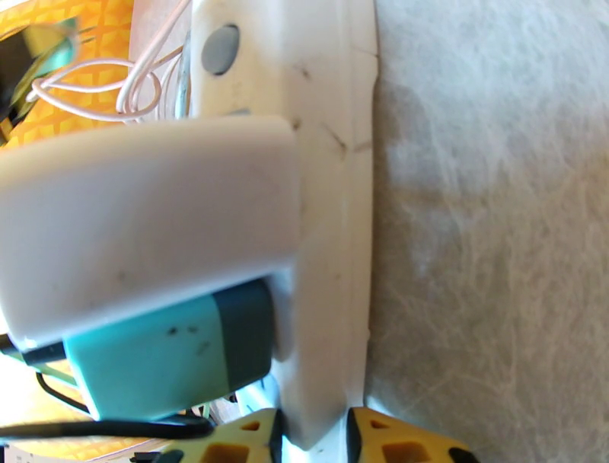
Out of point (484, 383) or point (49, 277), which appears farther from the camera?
point (484, 383)

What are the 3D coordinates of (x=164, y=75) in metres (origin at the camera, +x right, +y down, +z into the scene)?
(-0.111, -0.127, 0.189)

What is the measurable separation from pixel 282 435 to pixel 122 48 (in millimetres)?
589

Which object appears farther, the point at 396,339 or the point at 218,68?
the point at 396,339

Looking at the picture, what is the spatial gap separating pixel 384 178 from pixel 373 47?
32mm

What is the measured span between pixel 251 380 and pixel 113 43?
58.3 cm

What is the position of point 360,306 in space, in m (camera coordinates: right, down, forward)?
(0.012, 0.015, 0.080)

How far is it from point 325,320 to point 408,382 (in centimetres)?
3.4

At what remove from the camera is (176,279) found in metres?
0.049

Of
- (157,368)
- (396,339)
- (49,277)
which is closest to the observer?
(49,277)

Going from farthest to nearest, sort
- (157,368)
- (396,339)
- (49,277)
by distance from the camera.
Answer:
(396,339), (157,368), (49,277)

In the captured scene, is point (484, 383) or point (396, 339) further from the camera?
point (396, 339)

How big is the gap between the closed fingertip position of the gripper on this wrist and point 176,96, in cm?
19.8

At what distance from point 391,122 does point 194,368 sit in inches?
2.73

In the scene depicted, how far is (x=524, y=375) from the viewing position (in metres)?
0.054

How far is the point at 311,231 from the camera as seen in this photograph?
6.4 centimetres

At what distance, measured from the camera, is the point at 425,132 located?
61 mm

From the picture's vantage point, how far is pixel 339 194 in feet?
0.215

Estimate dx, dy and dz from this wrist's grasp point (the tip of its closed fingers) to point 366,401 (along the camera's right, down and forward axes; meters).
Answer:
(0.016, 0.004, 0.011)

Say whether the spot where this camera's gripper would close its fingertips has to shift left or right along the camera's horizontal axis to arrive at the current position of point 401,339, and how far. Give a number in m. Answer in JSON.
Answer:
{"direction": "right", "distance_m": 0.021}

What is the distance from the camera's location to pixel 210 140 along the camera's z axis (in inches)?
1.85

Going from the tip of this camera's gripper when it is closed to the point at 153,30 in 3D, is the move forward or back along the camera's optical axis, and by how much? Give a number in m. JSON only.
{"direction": "forward", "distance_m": 0.129}

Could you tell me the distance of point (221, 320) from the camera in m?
0.063

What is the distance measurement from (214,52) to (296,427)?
10.3 centimetres

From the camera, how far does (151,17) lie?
22.1 cm

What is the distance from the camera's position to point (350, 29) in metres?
0.056

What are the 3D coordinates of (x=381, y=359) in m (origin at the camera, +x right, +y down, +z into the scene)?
(0.020, 0.033, 0.090)
